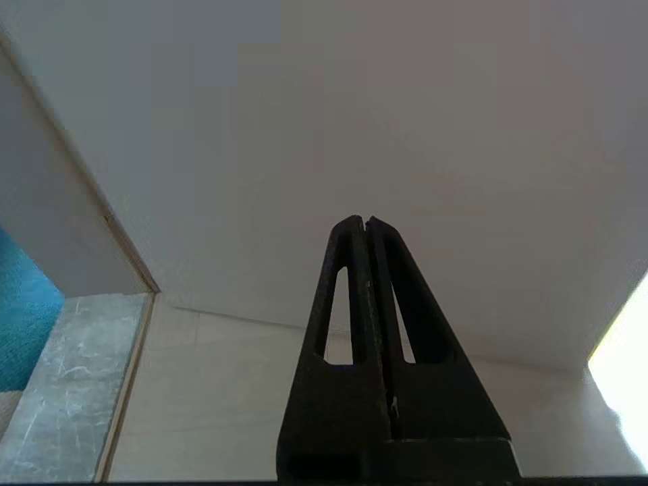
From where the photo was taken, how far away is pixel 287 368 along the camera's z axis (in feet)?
3.10

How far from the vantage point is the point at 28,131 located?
772mm

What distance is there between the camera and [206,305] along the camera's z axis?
106.3 centimetres

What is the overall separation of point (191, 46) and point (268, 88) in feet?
0.37

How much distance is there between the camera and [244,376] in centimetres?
96.0

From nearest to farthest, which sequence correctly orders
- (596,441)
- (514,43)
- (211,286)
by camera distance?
(514,43) < (596,441) < (211,286)

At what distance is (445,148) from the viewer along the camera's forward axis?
0.58 m

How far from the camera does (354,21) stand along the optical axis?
1.626 ft

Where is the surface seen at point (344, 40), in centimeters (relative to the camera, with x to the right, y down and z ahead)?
(2.3, -23.5, 51.3)

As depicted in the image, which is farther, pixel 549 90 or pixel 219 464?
pixel 219 464

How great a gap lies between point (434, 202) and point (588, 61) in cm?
25.9

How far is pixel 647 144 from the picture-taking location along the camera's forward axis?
50.4cm

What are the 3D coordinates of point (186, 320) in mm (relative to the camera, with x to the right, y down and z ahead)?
(-343, 193, 1077)

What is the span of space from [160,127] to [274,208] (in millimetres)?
220

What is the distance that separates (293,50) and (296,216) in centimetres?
28.6

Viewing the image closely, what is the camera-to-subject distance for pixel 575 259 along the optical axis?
25.88 inches

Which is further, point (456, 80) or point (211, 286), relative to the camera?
point (211, 286)

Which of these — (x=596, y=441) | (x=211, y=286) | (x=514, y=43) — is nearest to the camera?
(x=514, y=43)

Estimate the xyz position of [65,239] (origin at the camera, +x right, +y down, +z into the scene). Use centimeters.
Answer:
(-59.2, -0.8, 99.2)

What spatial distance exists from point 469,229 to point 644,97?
0.27 meters

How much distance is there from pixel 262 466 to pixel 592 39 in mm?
840

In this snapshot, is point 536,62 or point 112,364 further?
point 112,364

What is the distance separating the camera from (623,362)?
2.920 feet
